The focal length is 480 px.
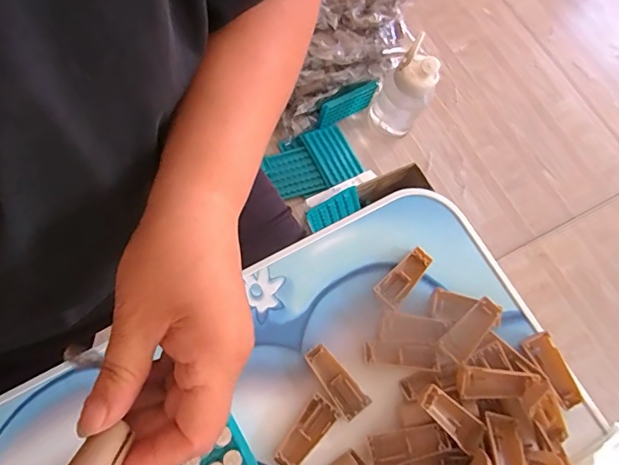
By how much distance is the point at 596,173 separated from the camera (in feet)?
3.416

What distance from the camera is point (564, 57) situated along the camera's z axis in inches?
43.67

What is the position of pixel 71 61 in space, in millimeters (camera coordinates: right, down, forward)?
(-100, -72, 187)

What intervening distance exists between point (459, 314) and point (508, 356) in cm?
4.0

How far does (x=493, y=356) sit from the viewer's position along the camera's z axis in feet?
1.135

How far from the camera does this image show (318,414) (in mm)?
323

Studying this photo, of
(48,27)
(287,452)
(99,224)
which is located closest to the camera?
(48,27)

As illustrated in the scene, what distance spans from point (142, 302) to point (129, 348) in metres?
0.021

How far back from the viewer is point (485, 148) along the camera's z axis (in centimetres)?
100.8

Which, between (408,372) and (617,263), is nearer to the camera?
(408,372)

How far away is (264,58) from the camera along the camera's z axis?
0.272 m

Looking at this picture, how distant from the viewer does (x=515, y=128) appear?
1.045 meters

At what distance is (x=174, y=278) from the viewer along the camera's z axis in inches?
8.36

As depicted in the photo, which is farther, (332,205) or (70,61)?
(332,205)

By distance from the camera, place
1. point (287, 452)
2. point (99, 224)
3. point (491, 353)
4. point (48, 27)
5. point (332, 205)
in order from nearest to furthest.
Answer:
point (48, 27) → point (99, 224) → point (287, 452) → point (491, 353) → point (332, 205)

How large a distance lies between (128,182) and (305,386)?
181 millimetres

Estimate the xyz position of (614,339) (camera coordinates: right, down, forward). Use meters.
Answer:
(0.535, 0.186, 0.923)

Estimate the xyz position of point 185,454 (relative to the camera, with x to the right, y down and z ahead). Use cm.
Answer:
(-5.4, 9.4, 20.7)

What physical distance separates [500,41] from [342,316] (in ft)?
3.260

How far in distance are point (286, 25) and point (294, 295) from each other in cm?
18.4

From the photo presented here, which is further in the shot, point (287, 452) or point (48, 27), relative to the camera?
point (287, 452)

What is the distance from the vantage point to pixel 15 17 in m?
0.162

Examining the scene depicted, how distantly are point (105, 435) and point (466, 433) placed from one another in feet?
0.725
